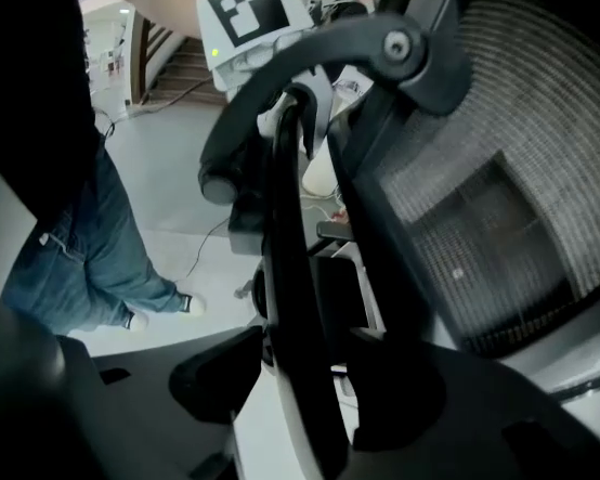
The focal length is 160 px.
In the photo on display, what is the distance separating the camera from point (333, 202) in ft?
4.82

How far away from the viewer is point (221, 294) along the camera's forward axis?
96.1 centimetres

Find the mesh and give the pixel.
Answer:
[494, 193]

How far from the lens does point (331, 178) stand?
1298mm

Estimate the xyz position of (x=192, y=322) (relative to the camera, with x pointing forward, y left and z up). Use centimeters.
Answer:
(81.8, 65.9, -49.3)

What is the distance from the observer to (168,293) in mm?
726

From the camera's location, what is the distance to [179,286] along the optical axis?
885 millimetres

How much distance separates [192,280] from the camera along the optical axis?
93.6 centimetres

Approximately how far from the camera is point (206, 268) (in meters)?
1.00

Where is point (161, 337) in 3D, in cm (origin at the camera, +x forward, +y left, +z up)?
(69.8, 82.2, -56.4)

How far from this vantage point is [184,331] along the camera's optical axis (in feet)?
2.54

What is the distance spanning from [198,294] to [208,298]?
71 millimetres
